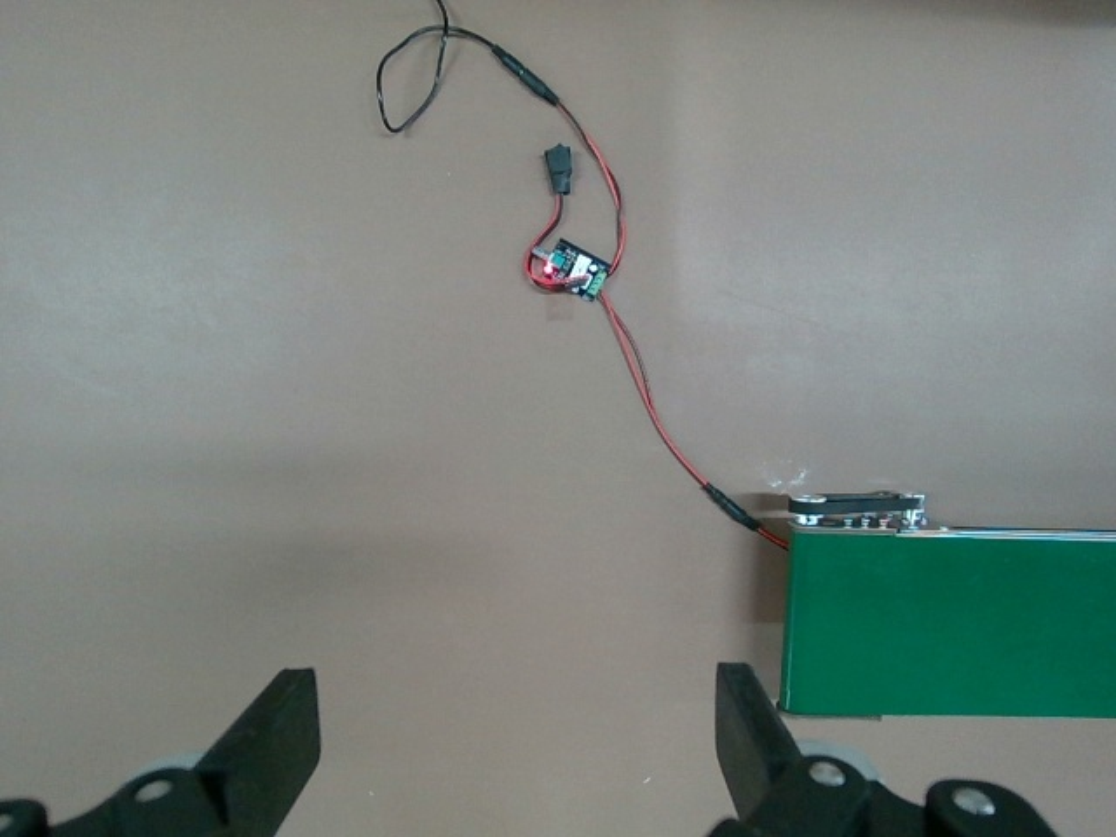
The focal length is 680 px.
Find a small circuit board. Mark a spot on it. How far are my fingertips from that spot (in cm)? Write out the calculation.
Where the fingertips would meet: pixel (521, 681), depth ≈ 16.4 cm
Small circuit board: pixel (576, 265), depth ≈ 56.1 cm
Ahead = object depth - fingertip depth = 56.1 - 16.4 = 39.7 cm
Right of the fingertips ≈ 2.1 cm
Down from the fingertips ≈ -19.5 cm
Distance = sqrt(ahead^2 + right^2 + down^2) = sqrt(39.7^2 + 2.1^2 + (-19.5)^2) = 44.3 cm
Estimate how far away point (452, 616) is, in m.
0.599
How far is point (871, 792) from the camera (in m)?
0.101
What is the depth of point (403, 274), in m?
0.570
